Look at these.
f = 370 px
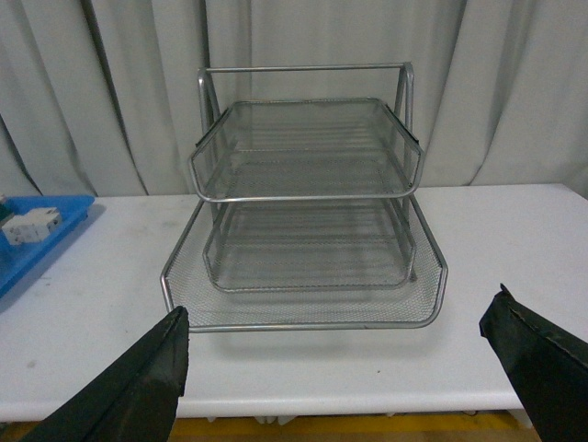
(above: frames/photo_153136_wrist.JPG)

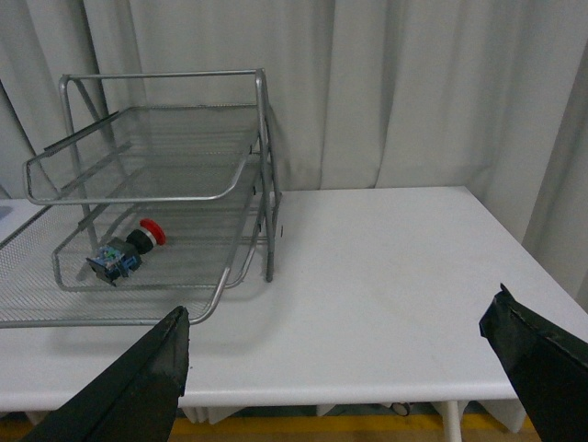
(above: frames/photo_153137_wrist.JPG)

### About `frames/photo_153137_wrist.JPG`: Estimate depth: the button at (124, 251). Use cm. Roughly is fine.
40

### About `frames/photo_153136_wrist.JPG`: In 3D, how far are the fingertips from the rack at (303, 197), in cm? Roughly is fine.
29

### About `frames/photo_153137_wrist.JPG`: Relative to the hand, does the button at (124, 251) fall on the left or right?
left

